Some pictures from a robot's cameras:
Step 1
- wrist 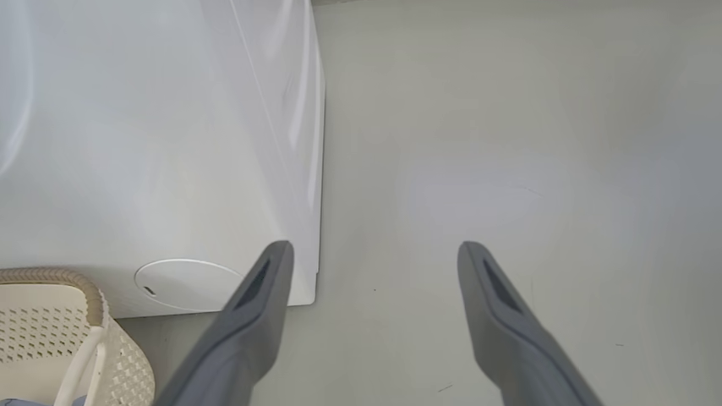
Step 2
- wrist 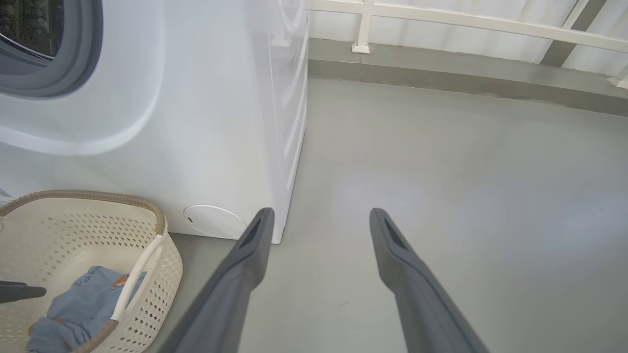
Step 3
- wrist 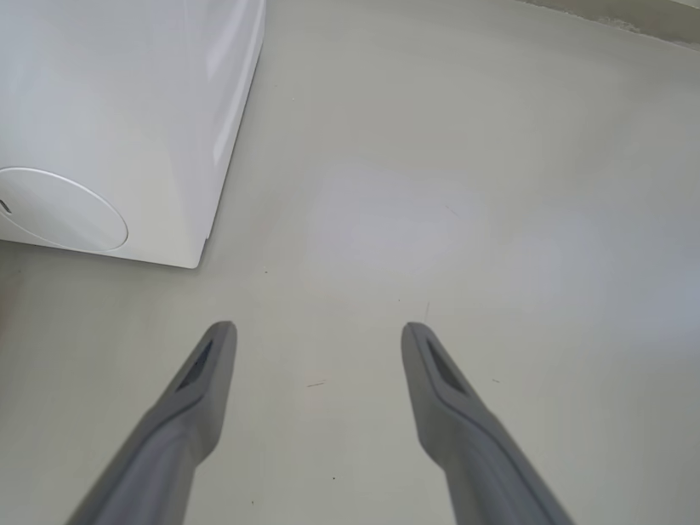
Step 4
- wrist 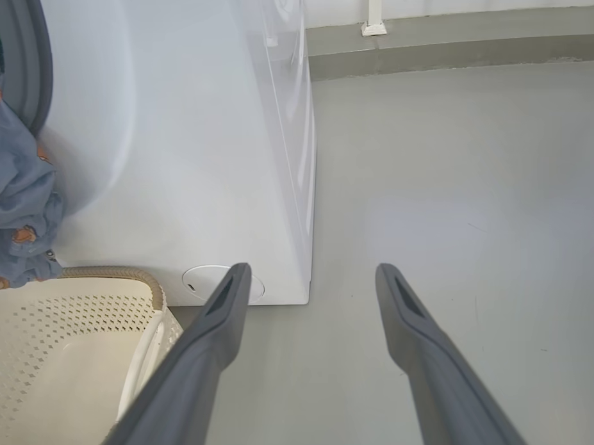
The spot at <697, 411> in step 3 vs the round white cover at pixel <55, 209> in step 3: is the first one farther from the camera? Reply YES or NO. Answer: YES.
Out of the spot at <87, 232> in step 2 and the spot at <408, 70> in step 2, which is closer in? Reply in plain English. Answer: The spot at <87, 232> in step 2, it seems.
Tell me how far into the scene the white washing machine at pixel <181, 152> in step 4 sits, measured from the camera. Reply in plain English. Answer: The depth is 242 mm.
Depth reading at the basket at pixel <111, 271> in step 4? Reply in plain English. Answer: Estimated at 375 mm.
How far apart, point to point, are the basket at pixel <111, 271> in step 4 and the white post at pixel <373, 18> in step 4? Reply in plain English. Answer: About 856 mm.
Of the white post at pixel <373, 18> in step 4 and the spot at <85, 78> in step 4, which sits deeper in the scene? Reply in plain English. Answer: The white post at pixel <373, 18> in step 4 lies farther out.
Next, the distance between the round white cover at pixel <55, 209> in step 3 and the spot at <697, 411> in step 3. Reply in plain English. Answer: Around 590 mm.
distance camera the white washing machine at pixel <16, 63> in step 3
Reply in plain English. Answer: 194 mm, roughly.
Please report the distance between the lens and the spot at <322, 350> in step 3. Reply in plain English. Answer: The depth is 370 mm.
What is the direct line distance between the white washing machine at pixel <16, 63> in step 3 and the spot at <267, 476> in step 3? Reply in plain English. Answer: It comes to 312 mm.
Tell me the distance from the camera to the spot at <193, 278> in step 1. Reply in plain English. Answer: Looks like 374 mm.
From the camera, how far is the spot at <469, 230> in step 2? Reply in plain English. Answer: Roughly 482 mm from the viewpoint.
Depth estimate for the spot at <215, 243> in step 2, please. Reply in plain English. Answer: I'd say 449 mm.
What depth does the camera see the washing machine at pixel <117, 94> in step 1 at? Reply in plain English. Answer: I'd say 219 mm.
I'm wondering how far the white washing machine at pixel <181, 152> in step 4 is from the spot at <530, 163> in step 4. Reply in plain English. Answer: Roughly 606 mm.
